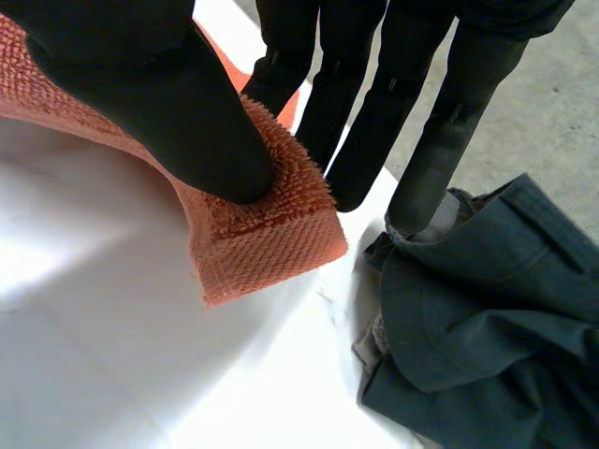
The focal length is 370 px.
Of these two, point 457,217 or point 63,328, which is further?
point 457,217

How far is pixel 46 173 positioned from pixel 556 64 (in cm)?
59.5

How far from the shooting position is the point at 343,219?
39.1 cm

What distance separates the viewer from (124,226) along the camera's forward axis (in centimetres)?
20.9

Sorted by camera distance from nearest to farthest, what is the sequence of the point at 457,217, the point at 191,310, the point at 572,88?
1. the point at 191,310
2. the point at 457,217
3. the point at 572,88

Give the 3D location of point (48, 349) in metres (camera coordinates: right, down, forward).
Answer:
(-0.102, 0.053, 0.150)

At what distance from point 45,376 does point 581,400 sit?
0.266 meters

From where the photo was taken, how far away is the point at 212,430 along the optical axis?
0.573 ft

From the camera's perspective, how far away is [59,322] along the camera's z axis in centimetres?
15.9

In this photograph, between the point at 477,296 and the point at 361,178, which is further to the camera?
the point at 477,296

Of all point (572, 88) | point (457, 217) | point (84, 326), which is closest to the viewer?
point (84, 326)

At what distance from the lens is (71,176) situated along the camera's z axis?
0.205m

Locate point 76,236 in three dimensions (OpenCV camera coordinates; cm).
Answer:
(-11.2, 0.8, 18.7)

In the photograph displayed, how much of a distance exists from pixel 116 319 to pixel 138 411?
0.043 meters

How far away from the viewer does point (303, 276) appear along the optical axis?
28.9cm

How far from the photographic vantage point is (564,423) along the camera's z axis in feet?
0.689

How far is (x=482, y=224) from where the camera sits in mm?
197

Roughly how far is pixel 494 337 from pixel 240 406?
5.53 inches

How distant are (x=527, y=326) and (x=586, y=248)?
4.9 centimetres

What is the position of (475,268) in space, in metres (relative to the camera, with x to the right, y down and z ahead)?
(0.100, 0.027, 0.205)

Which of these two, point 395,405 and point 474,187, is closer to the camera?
point 395,405

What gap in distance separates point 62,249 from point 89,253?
1.2 centimetres

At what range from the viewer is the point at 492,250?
19.5 cm
